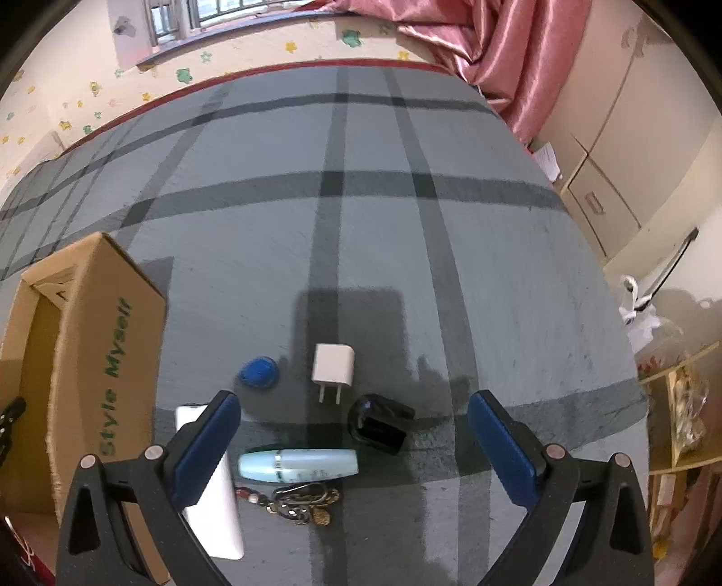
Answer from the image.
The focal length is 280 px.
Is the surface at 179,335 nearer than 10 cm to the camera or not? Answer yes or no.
no

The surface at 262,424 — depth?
20 cm

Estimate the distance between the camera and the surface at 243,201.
31 cm

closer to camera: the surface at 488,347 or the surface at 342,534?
the surface at 342,534

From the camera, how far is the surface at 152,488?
5 cm

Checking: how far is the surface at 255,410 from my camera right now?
20 cm

